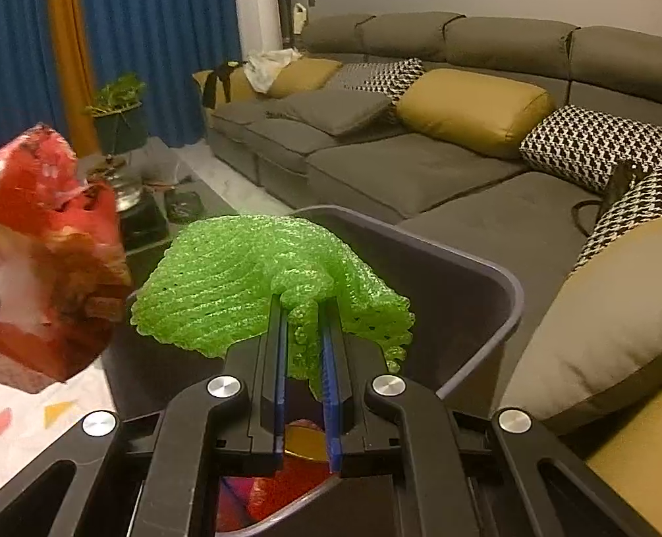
From the viewpoint of this photo, the spot at pixel [56, 60] is 2.22 m away.
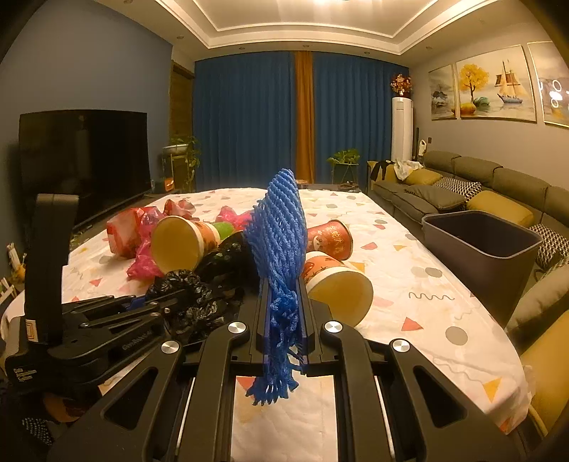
From the viewpoint of this photo, the spot at pixel [161, 149] is 2.23 m away.
